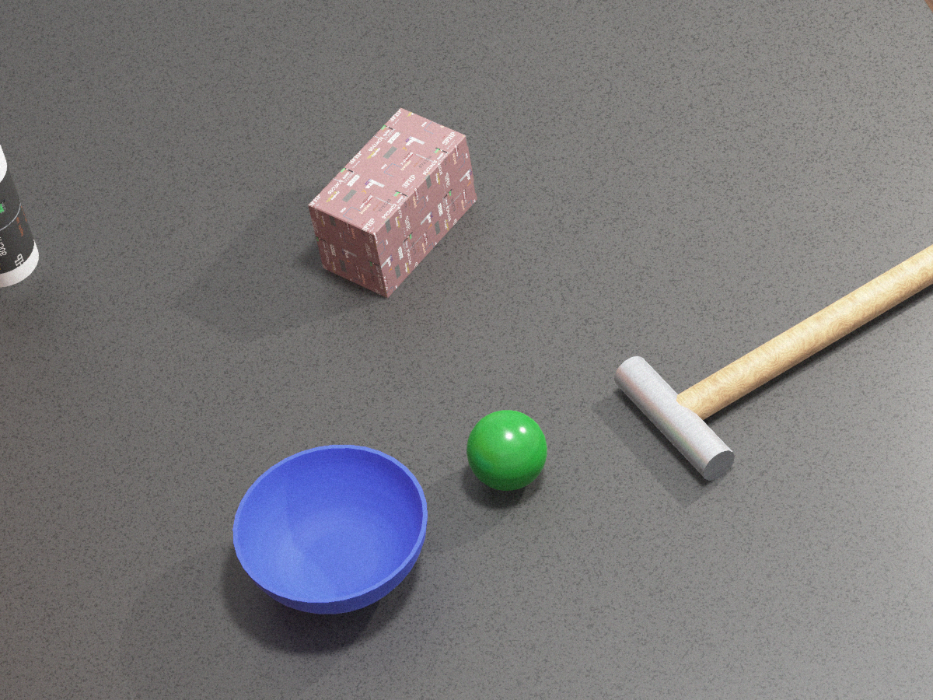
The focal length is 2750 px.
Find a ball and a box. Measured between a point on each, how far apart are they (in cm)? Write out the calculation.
Ball: at (506, 450), depth ~ 190.6 cm
Box: at (393, 202), depth ~ 204.5 cm
Gap across the image ~ 19.7 cm
Depth gap = 204.5 - 190.6 = 13.9 cm
Distance = sqrt(gap across the image**2 + depth gap**2) = sqrt(19.7**2 + 13.9**2) = 24.1 cm
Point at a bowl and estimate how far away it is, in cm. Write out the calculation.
Location: (331, 528)
Edge pixels: (233, 529), (425, 529)
Size in the image = 425 - 233 = 192 px
True size ~ 13.2 cm
Depth = focal length * true size / size in the image = 2750 * 13.2 / 192 = 189.1 cm
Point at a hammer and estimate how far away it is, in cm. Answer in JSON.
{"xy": [760, 365], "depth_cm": 196.3}
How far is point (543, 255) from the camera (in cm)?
209.0
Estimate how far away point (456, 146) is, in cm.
207.7
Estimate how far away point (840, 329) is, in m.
1.983
